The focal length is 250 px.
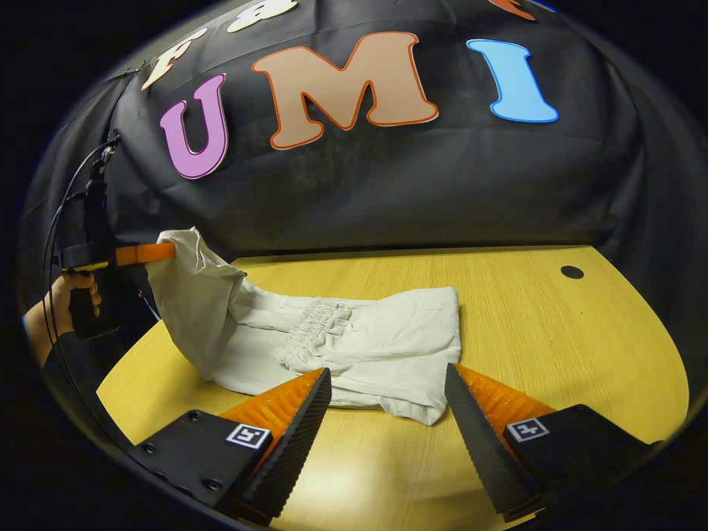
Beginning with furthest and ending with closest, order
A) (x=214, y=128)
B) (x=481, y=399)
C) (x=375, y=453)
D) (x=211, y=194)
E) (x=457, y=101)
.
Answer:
(x=211, y=194) > (x=214, y=128) > (x=457, y=101) > (x=375, y=453) > (x=481, y=399)

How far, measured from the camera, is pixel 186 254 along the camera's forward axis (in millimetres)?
297

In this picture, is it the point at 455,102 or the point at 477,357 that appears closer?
the point at 477,357

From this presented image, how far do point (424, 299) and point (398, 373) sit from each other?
141 mm

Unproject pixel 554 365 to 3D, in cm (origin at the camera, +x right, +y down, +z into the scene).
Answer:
(25.8, 15.1, 21.3)

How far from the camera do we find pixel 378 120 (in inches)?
16.81

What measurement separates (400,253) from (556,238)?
419 mm

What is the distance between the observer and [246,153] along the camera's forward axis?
0.501 meters

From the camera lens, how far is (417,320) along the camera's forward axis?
31.7cm

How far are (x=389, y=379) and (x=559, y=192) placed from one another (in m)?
0.571

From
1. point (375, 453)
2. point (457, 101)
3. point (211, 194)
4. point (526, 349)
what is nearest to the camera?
point (375, 453)

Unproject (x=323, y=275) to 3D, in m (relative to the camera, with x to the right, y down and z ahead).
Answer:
(-0.072, 0.026, 0.578)

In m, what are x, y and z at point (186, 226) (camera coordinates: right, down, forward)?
(-0.564, -0.149, 0.665)

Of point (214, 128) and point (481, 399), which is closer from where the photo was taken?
point (481, 399)

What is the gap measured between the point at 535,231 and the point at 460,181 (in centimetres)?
23.8

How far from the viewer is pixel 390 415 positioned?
229 mm

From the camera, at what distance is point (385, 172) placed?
0.488m

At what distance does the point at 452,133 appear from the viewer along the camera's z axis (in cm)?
40.7

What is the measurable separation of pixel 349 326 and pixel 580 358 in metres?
0.357

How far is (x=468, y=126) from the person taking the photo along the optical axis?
39.0 centimetres

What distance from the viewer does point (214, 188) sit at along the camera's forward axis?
1.857 feet

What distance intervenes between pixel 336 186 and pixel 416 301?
13.67 inches

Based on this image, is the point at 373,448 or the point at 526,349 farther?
the point at 526,349
